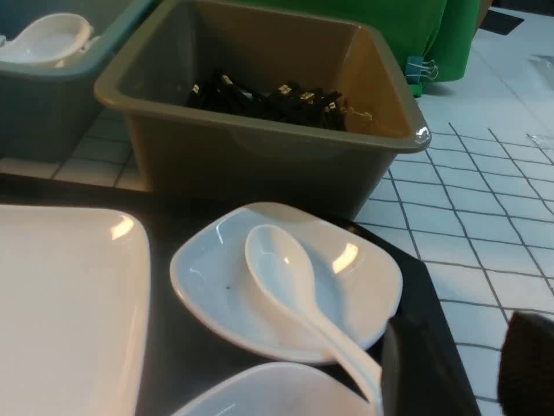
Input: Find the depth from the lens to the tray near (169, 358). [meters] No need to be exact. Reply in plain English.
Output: From the viewpoint of this photo, the tray near (169, 358) is 0.28 m away.
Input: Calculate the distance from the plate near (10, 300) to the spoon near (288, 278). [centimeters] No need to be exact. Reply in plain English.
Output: The vector from the plate near (10, 300) to the spoon near (288, 278) has a length of 16 cm.
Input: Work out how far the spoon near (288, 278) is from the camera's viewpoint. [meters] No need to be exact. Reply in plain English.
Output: In camera coordinates, the spoon near (288, 278) has a depth of 0.33 m.
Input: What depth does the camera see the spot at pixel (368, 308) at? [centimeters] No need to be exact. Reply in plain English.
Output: The camera is separated from the spot at pixel (368, 308) by 31 cm.
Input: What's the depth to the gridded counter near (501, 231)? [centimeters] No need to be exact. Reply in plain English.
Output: Along the camera's viewing axis, the gridded counter near (501, 231) is 45 cm out.
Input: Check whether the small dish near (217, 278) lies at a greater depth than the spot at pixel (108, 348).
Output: yes
